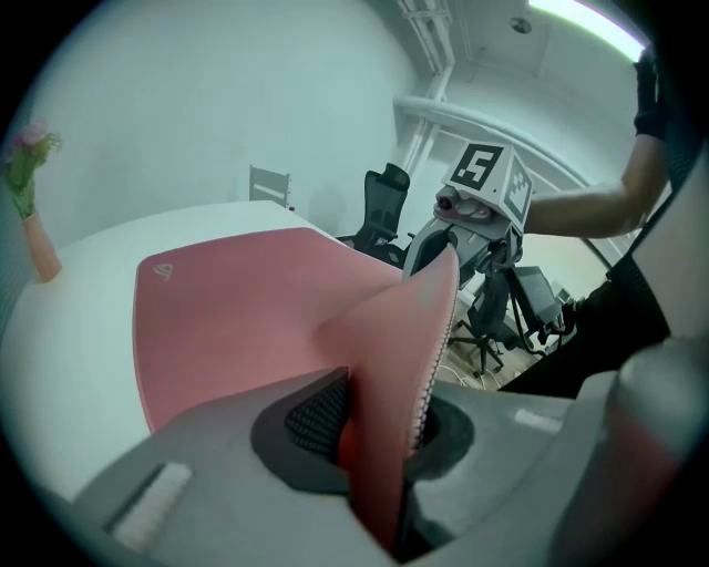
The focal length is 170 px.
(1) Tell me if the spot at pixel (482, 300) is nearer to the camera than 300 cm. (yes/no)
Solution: Yes.
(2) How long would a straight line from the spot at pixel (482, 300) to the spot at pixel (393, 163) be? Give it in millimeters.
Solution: The distance is about 2089 mm.
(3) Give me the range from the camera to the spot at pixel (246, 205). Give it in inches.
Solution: It's roughly 18.3 in from the lens.
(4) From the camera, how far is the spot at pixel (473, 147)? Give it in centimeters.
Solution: Roughly 11.7 cm from the viewpoint.
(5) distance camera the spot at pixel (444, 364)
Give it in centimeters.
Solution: Close to 114.1 cm.
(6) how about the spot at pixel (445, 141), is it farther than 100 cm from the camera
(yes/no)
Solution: Yes.
